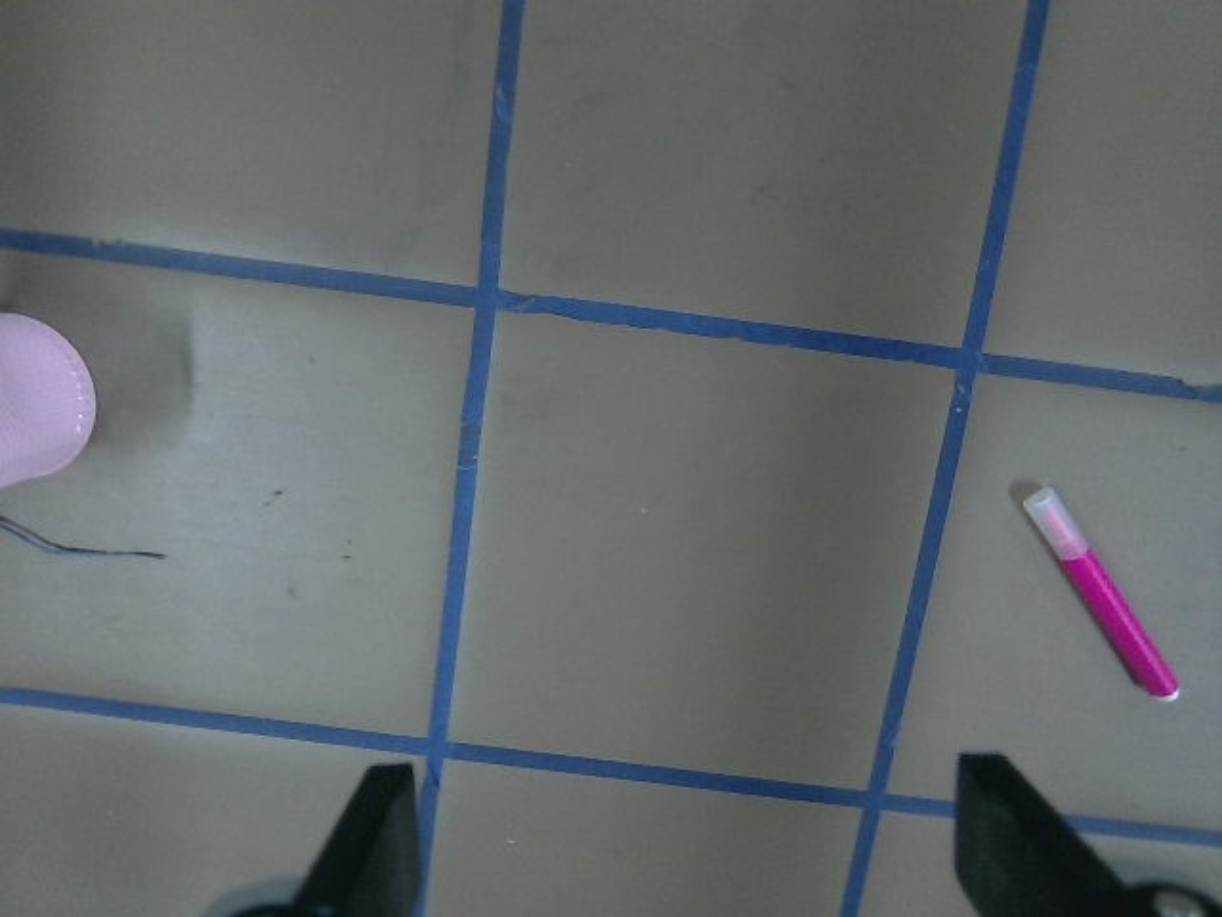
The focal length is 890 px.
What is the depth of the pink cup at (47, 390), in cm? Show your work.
Real span ≈ 7.1 cm
Edges: (47, 327), (47, 474)
Apparent span = 474 - 327 = 147 px
Depth = focal length × real span / apparent span = 890 × 7.1 / 147 = 43.0 cm
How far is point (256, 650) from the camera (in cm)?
46.8
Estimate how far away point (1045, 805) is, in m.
0.126
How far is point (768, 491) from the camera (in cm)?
45.0
